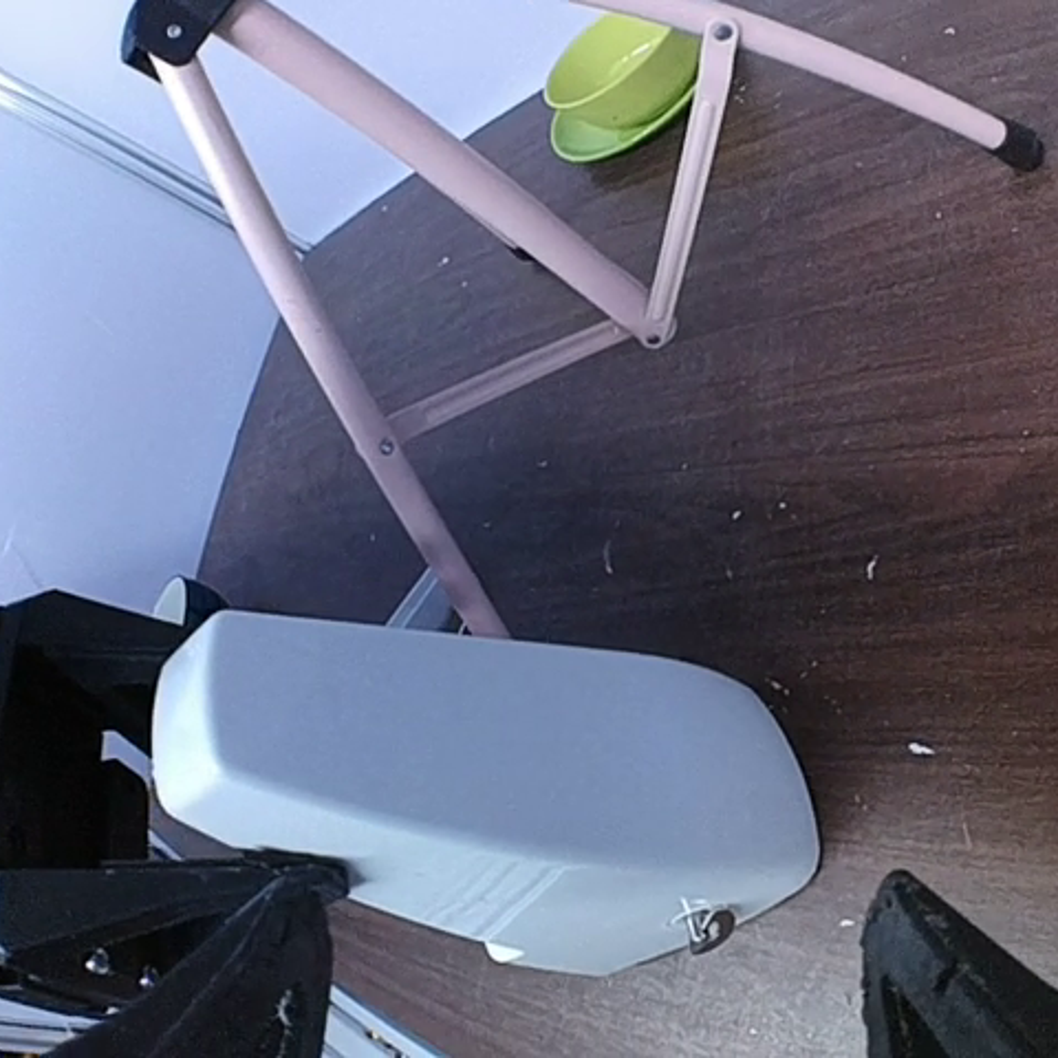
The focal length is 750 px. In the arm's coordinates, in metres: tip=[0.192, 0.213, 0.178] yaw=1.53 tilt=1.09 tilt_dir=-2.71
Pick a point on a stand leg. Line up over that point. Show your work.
Stand leg: pixel (195, 98)
Going straight down, the gripper lands at: (937, 877)
Error right in the image ≈ -0.076 m
Error up in the image ≈ 0.200 m
Image right, in the arm's axes = (cos(yaw), sin(yaw)) = (cos(1.53), sin(1.53)) = (0.041, 0.999)
Image up, in the arm's axes = (-sin(yaw), cos(yaw)) = (-0.999, 0.041)
Move = error right × image right + error up × image up = -0.076 × (0.041, 0.999) + 0.200 × (-0.999, 0.041) = (-0.203, -0.068) m
Target = tip + move = (0.192, 0.213) + (-0.203, -0.068) = (-0.011, 0.145) m
Length of the move = √((-0.203)² + (-0.068)²) = 0.214 m
Lined up before the move (within 0.02 m)? 0.214 ≥ 0.02, so no
